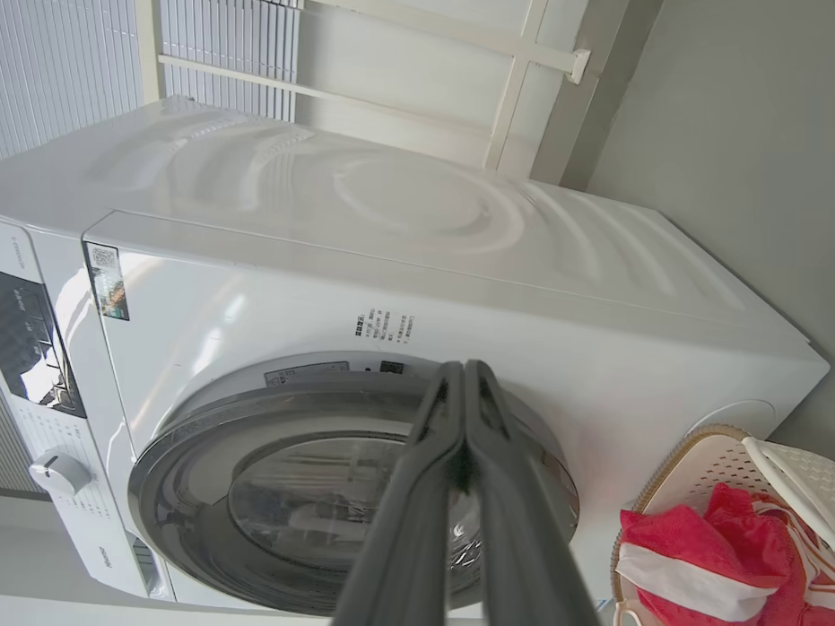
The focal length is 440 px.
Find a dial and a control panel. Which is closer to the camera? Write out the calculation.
Dial: at (61, 472), depth ≈ 44.0 cm
Control panel: at (21, 339), depth ≈ 36.7 cm
Comparison: 36.7 < 44.0
Answer: control panel
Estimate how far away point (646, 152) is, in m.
0.833
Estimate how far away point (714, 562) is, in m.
0.356
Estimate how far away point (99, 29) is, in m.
0.936
